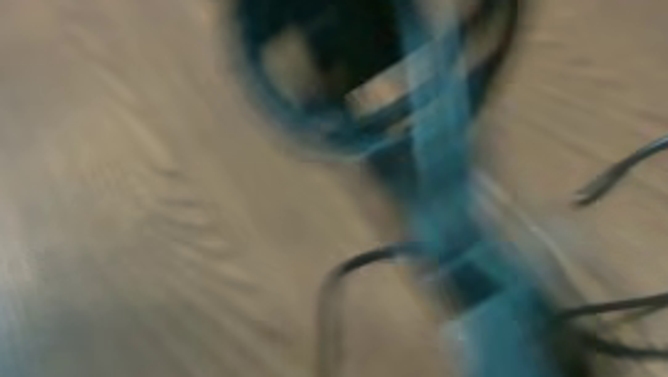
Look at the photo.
Question: How far from the camera would you say the spot at pixel (188, 23) is (millimeters)? Roughly is fine.
Answer: Around 726 mm

Question: distance from camera to the spot at pixel (114, 11) (millimeters)? Roughly is fine.
Answer: Around 767 mm

Question: distance from camera to the spot at pixel (501, 215) (millimeters)? Roughly is fine.
Answer: Around 495 mm

Question: Distance, the spot at pixel (188, 23) to the spot at pixel (85, 319) (millimeters)? Roughly is fine.
Answer: Around 316 mm

